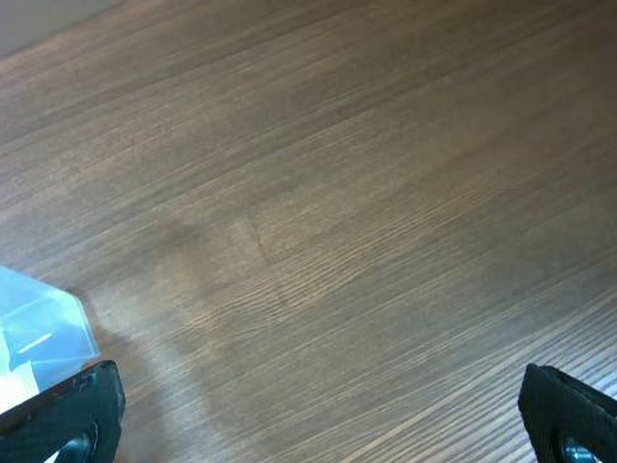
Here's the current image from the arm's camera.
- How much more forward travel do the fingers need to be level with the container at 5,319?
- 138 millimeters more.
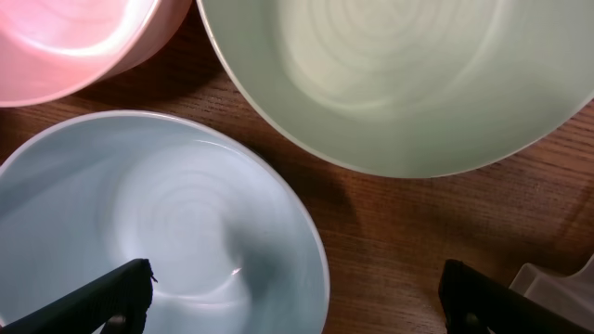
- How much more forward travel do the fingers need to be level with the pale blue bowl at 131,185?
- 52 millimeters more.
